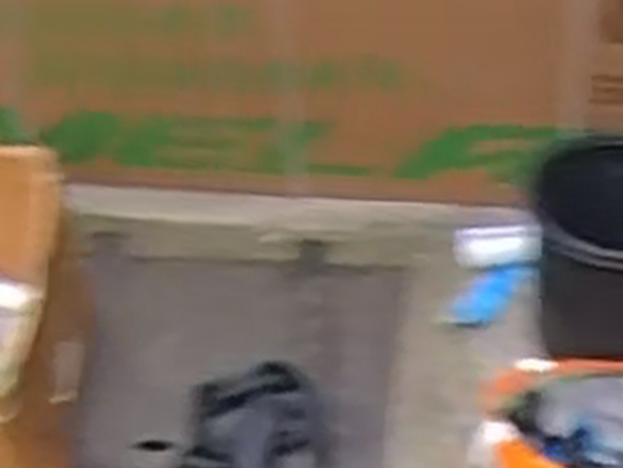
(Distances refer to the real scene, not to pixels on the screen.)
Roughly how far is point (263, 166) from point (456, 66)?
0.31 meters

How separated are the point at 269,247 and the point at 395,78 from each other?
301 mm

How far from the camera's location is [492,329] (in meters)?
1.94

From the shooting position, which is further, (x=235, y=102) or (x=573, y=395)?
(x=235, y=102)

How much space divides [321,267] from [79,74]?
468mm

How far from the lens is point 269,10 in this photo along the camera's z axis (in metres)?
1.97

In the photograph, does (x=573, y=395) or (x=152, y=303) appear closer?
(x=573, y=395)

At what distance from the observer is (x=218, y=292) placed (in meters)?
1.97

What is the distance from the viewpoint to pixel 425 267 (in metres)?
2.02

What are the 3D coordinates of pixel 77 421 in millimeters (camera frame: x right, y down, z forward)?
(-294, 237, 1765)

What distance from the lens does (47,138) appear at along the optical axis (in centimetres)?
206.5

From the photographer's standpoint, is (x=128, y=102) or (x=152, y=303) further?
(x=128, y=102)

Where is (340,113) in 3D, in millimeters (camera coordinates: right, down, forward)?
(42, -175, 2060)

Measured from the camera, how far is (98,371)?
181.2 centimetres

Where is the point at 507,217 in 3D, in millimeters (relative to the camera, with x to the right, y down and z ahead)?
(272, -24, 2000)

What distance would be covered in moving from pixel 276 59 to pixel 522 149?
369 mm

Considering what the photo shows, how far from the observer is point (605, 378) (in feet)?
5.21

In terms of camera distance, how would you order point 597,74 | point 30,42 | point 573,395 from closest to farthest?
point 573,395 → point 597,74 → point 30,42

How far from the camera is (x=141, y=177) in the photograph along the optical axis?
2.07 m

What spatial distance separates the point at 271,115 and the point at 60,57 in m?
0.33

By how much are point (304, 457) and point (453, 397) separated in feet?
0.71

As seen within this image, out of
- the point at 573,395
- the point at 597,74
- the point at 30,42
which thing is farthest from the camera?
the point at 30,42

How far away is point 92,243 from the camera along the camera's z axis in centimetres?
206.1
